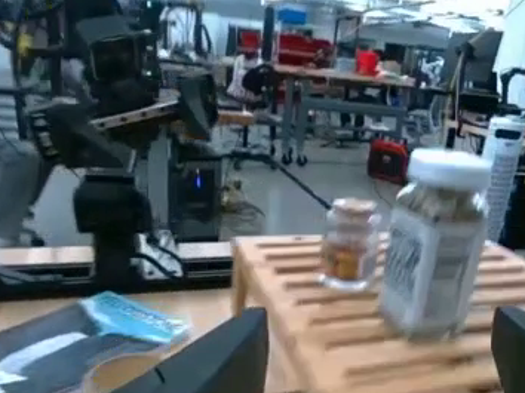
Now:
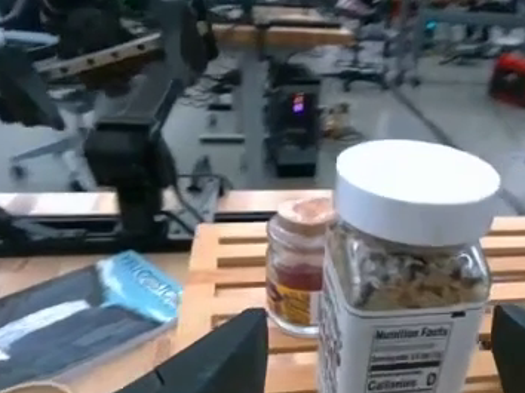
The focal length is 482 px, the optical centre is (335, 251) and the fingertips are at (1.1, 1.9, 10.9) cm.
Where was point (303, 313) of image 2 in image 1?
[353, 271]
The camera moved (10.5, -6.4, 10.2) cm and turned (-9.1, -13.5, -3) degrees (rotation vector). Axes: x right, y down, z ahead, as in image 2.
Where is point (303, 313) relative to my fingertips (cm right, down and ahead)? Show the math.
In image 1: (353, 271)
Lens distortion: small
Without the rotation = (353, 271) rotated by (9.1, 13.5, 3) degrees = (472, 197)
Shift in x = 472 − 303 = 169 px
Pixels from centre = 472 − 335 = 137 px
Depth = (focal length × move right − pixels from centre × move ahead) / shift = (482 × 10.5 − 137 × 10.2) / 169 = (5061 − 1397.4) / 169 = 3663.6 / 169 = 21.7 cm
Right of the camera = (x − centre x) × depth / focal length = (303 − 335) × 21.7 / 482 = -1.4 cm
Down from the camera = (y − centre y) × depth / focal length = (313 − 251) × 21.7 / 482 = 2.8 cm
From the fingertips = (right, down, depth) − fingertips = (-1.4, 2.8, 21.7) − (1.1, 1.9, 10.9) = (-2.5, 0.9, 10.8) cm
Is that point where the fingertips would close? no
